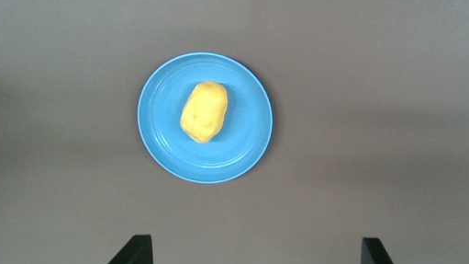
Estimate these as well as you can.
What's your best estimate of how long the potato is? Give it in millimeters. Roughly is fine. Say it as you would aloud.
Eighty-seven millimetres.
Jaw opening for the potato? Give it in millimeters. Roughly is fine. Say it as you would aloud.
Fifty-seven millimetres.
What's the minimum gripper opening that fits around the plate? Give it in millimeters. Roughly is fine. Say it as you would aloud.
One hundred ninety-eight millimetres.
Tell me how far into the scene the potato sits, measured from the camera. Give it in millimeters. Roughly is fine. Say it as you would aloud.
Four hundred ninety-one millimetres.
What's the camera's distance to the plate? Give it in millimeters. Roughly is fine. Say it as you would aloud.
Five hundred fifty millimetres.
